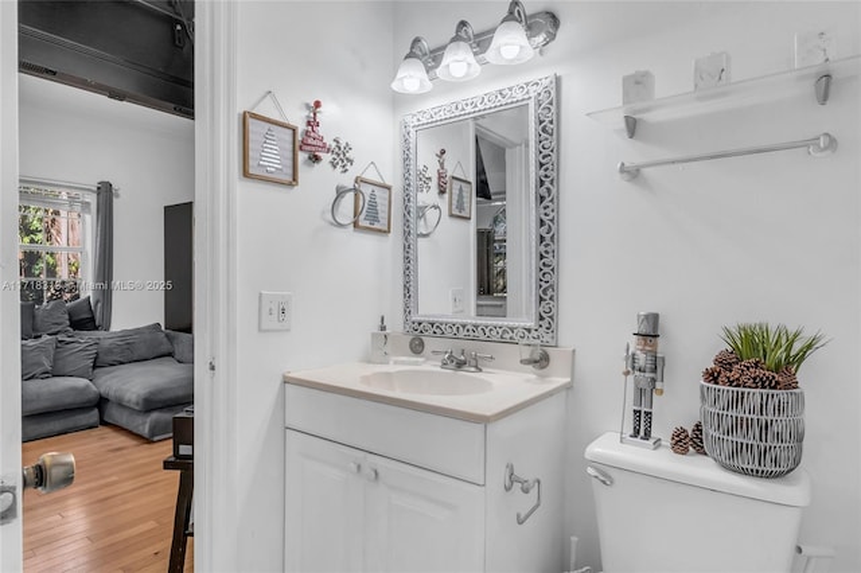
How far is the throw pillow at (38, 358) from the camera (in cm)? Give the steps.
Opposite edges: (39, 337), (39, 378)
Physical size ≈ 28.5 cm
Apparent size = 378 - 337 = 41 px
Focal length ≈ 490 px
Depth = focal length · physical size / apparent size = 490 · 28.5 / 41 = 340.6 cm
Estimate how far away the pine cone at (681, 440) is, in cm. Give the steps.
Opposite edges: (680, 426), (681, 455)
Physical size ≈ 7.7 cm
Apparent size = √((681 - 680)² + (455 - 426)²) = 29 px
Depth = focal length · physical size / apparent size = 490 · 7.7 / 29 = 130.1 cm
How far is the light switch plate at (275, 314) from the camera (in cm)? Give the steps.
Opposite edges: (274, 292), (274, 332)
Physical size ≈ 12.7 cm
Apparent size = 332 - 292 = 40 px
Depth = focal length · physical size / apparent size = 490 · 12.7 / 40 = 155.6 cm
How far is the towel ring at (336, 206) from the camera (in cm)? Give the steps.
Opposite edges: (344, 185), (344, 227)
Physical size ≈ 15.4 cm
Apparent size = 227 - 185 = 42 px
Depth = focal length · physical size / apparent size = 490 · 15.4 / 42 = 179.7 cm
